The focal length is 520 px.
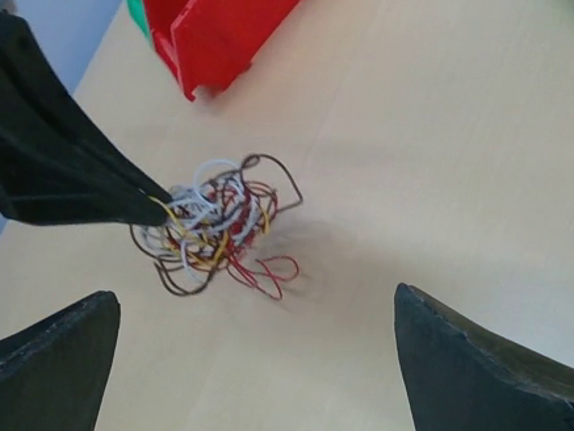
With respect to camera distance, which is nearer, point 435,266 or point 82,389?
point 82,389

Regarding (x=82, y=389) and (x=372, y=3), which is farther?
(x=372, y=3)

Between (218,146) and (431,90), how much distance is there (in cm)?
19.5

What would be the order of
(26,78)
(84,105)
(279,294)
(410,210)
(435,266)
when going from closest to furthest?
(26,78), (435,266), (410,210), (279,294), (84,105)

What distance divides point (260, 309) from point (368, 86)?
16.9 cm

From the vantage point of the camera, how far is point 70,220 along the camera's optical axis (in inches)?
10.77

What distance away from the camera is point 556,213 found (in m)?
0.246

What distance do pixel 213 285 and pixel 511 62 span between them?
0.242m

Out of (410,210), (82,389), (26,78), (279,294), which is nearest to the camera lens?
(82,389)

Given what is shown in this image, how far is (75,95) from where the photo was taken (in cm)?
73.2

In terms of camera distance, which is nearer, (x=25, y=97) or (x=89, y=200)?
(x=25, y=97)

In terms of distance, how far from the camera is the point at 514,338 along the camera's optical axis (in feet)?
0.769

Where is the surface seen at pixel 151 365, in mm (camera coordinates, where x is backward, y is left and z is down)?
(-388, 103, 115)

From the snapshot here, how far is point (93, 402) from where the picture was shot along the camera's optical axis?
0.124 meters

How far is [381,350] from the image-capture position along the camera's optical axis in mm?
273

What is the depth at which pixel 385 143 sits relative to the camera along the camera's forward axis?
1.085ft

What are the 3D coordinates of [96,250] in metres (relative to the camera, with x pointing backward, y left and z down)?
(-0.514, 0.191, 0.035)

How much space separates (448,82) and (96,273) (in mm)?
360

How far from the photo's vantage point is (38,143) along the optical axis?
0.235 meters

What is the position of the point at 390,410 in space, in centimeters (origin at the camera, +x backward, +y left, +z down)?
(-25.6, -5.2, 9.7)

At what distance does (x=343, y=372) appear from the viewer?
0.282m

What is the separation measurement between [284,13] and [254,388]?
0.316 metres

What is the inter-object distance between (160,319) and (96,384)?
28.5 cm
